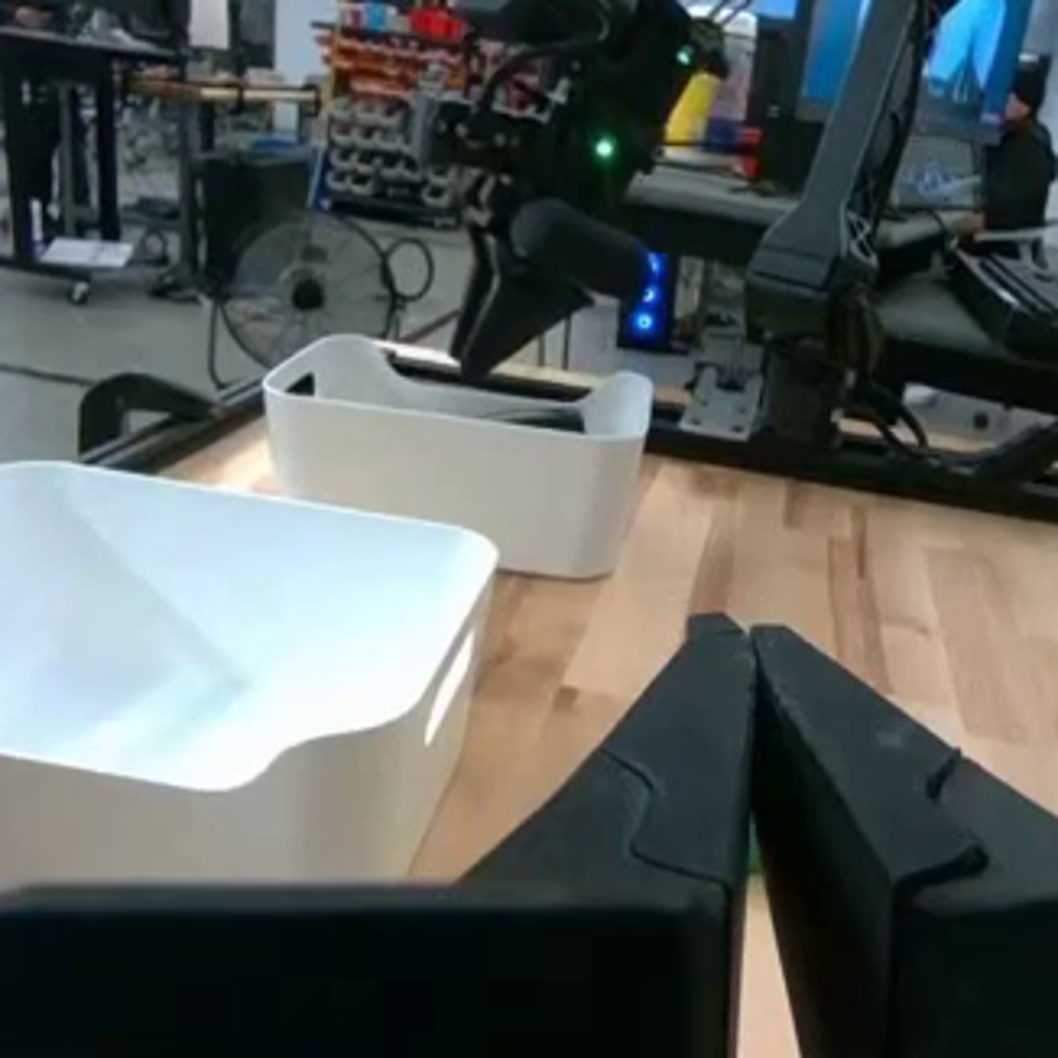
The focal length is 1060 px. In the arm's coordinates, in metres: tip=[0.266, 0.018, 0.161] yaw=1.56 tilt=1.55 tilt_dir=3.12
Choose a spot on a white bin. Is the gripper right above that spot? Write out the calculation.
White bin: pixel (394, 442)
Where the gripper would land: below the image
Gap right in the image ≈ -0.120 m
Gap up in the image ≈ 0.391 m
Image right, in the arm's axes = (cos(yaw), sin(yaw)) = (cos(1.56), sin(1.56)) = (0.011, 1.000)
Image up, in the arm's axes = (-sin(yaw), cos(yaw)) = (-1.000, 0.011)
Move = gap right · image right + gap up · image up = -0.120 · (0.011, 1.000) + 0.391 · (-1.000, 0.011) = (-0.392, -0.116) m
Goal = tip + move = (0.266, 0.018) + (-0.392, -0.116) = (-0.126, -0.098) m
Length of the move = √((-0.392)² + (-0.116)²) = 0.409 m
Lined up (within 0.02 m)? 0.409 ≥ 0.02, so no
